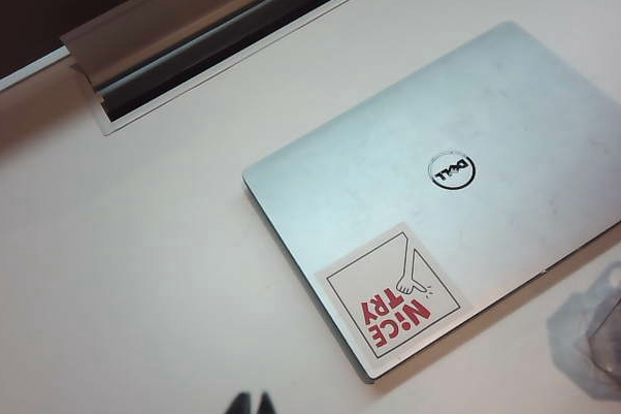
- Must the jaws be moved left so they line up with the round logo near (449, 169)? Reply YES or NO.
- NO
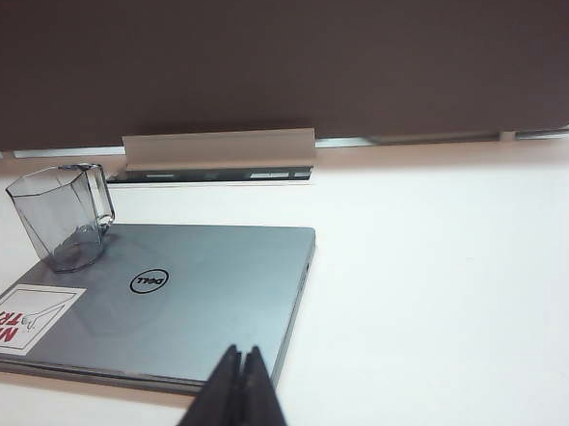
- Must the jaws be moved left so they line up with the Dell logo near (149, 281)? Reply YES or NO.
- YES
